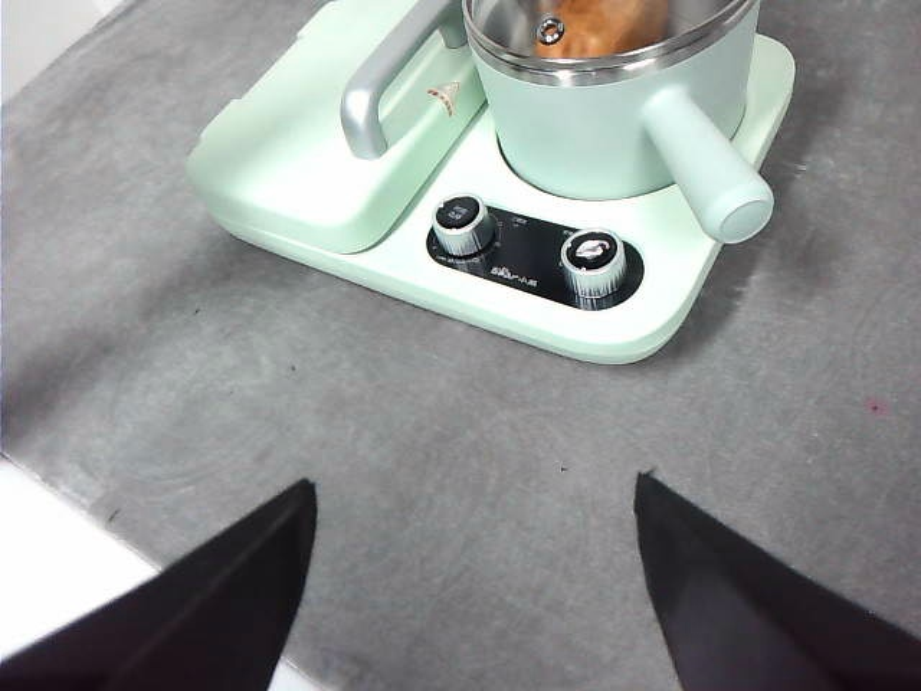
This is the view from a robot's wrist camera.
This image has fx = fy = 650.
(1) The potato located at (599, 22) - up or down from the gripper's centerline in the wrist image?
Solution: up
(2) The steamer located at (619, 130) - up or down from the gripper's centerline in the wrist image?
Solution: up
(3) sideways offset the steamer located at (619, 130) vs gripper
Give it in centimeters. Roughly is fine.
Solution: 7 to the right
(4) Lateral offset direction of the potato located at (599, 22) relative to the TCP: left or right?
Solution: right
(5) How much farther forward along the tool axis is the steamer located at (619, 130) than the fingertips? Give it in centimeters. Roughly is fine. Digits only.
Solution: 24
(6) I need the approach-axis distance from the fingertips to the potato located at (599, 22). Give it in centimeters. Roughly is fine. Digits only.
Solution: 27
